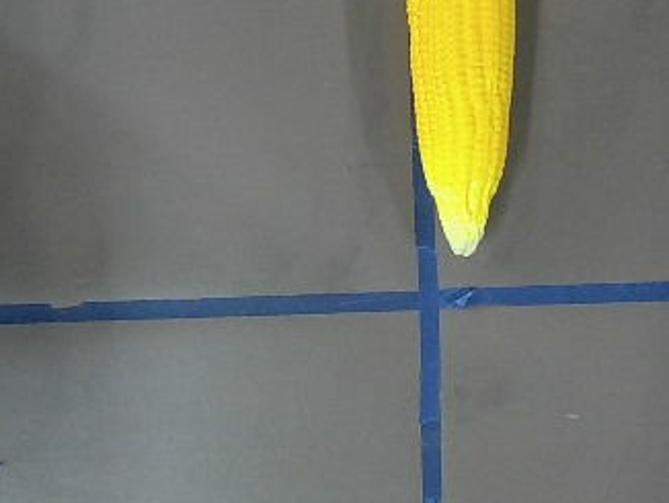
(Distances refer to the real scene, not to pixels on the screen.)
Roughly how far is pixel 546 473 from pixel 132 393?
213 millimetres

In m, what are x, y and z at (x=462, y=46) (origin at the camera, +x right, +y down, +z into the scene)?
(0.058, -0.093, 0.429)

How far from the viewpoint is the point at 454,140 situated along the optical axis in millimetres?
434

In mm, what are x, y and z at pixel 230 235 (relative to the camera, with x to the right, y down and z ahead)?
(-52, -8, 479)

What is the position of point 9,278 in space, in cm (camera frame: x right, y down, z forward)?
(-16.2, 1.3, 48.4)

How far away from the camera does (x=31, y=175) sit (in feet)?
1.578

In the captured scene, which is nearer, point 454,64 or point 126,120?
point 454,64

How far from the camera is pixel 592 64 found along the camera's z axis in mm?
467

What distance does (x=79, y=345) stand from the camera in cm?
48.5

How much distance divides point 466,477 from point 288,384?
0.102 metres

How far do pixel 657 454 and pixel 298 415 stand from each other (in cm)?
18.3

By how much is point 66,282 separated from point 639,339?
28.8cm

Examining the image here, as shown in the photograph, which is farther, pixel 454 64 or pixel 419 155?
pixel 419 155

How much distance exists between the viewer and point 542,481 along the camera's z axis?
47.9 cm

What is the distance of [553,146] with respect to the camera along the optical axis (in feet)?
1.541

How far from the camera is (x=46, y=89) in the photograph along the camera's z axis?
47.9 centimetres

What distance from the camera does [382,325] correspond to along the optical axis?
0.478 m

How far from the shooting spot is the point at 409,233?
475mm

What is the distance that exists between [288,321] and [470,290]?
0.305 feet

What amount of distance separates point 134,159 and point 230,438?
14.8 centimetres
